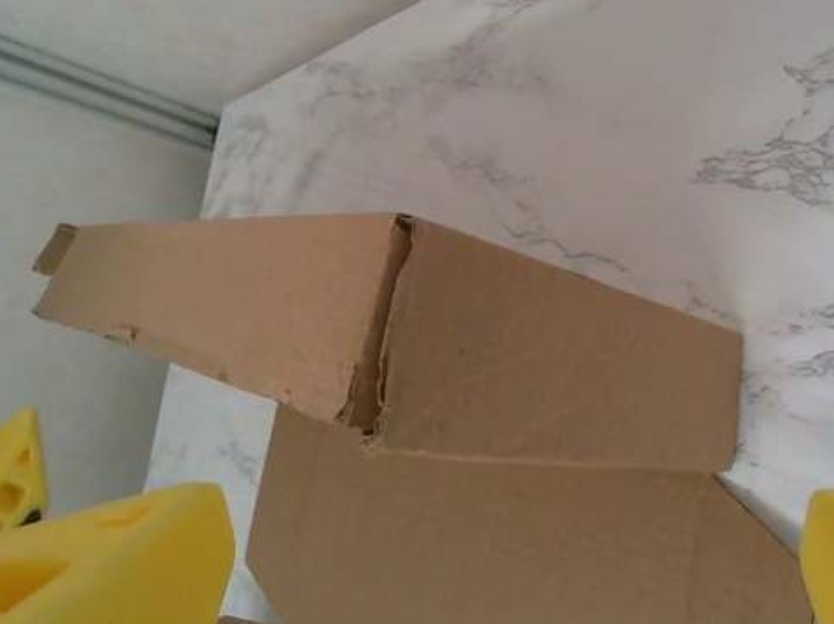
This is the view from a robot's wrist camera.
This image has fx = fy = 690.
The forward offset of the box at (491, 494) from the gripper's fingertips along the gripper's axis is 18.1 cm.
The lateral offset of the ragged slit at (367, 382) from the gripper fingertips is 3.2 cm left.
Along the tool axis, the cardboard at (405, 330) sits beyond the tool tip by 5.7 cm.
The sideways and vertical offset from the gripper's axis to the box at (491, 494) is 1.3 cm left and 16.8 cm down.
